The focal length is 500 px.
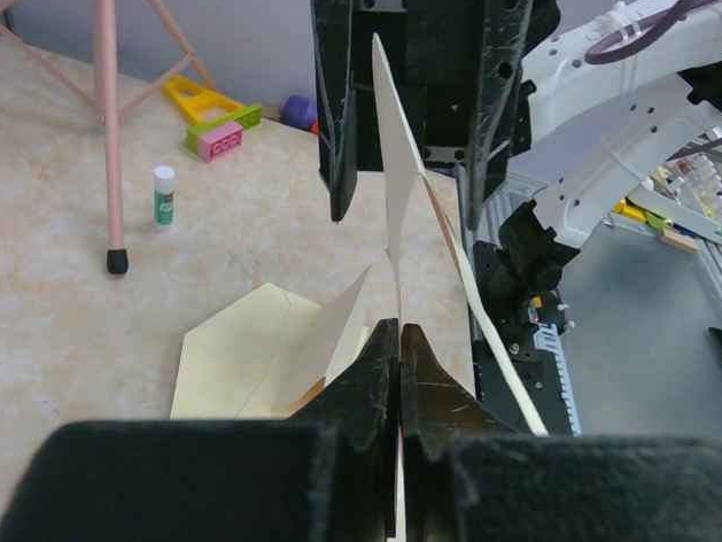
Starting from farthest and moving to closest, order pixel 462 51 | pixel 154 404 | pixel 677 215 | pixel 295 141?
pixel 677 215, pixel 295 141, pixel 154 404, pixel 462 51

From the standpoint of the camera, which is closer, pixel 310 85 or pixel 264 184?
pixel 264 184

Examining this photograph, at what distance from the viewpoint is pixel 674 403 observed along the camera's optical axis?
642 mm

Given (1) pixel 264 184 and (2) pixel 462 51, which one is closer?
(2) pixel 462 51

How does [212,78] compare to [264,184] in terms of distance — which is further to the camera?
[212,78]

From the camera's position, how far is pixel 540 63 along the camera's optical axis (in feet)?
1.249

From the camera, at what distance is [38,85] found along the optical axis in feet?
2.221

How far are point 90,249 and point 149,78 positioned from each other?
1.319 feet

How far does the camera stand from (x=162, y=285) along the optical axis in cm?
53.8

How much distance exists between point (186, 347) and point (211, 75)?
50.1 centimetres

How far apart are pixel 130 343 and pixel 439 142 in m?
0.364

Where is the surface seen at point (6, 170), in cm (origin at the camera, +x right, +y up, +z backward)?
(-39.1, 11.1, -57.4)

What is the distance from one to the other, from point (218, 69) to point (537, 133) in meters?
0.584

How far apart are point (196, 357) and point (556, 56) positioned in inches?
16.41

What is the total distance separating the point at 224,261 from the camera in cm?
58.3

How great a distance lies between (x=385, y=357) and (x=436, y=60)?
19.3 centimetres

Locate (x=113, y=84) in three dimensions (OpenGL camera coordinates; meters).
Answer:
(-0.245, 0.185, -0.509)

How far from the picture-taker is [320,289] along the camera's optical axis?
598 mm

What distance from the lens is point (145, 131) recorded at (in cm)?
68.2

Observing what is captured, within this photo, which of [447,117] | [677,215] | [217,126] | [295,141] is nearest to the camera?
[447,117]

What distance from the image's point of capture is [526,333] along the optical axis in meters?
0.632

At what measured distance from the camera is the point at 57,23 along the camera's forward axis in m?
0.769

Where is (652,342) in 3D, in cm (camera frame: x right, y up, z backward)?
(43.8, -10.8, -71.1)
